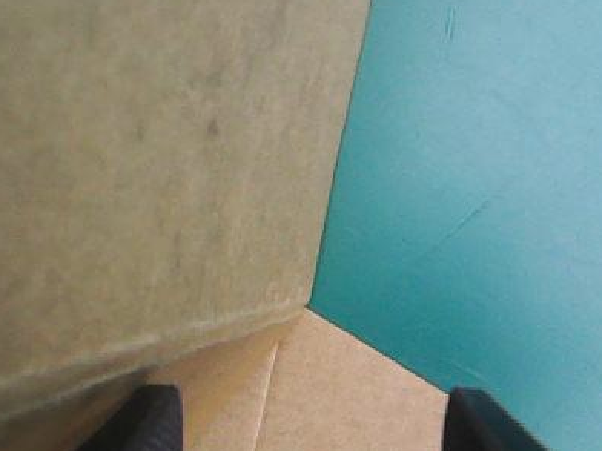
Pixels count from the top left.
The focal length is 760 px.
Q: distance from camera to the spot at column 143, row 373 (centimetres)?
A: 12.1 cm
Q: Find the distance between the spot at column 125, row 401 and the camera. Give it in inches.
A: 4.6 in
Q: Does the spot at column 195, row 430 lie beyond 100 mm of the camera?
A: yes
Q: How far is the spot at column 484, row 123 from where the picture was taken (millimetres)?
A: 218 mm
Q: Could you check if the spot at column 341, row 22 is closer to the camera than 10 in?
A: yes
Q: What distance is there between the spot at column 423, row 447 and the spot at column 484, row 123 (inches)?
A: 3.8 in
